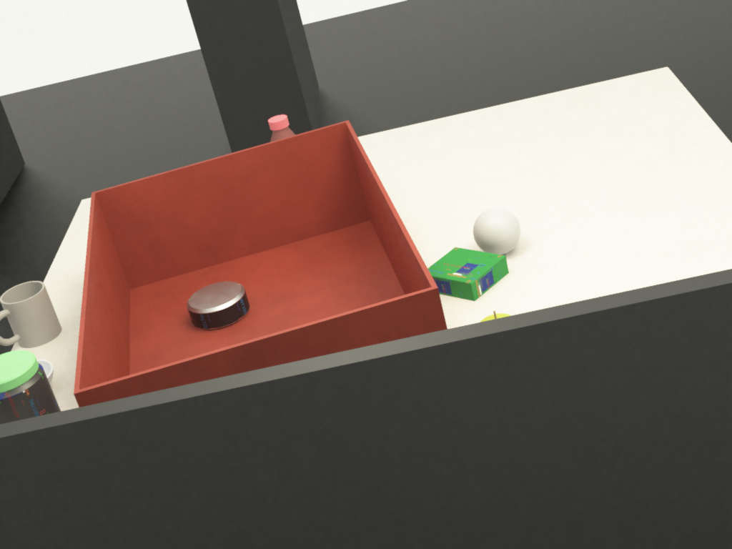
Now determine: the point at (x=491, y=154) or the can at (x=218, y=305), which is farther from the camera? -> the point at (x=491, y=154)
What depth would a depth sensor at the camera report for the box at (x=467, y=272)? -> 1.61m
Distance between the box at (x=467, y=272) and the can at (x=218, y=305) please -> 0.35m
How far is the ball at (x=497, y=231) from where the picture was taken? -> 1.66m
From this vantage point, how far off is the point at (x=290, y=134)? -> 1.86m
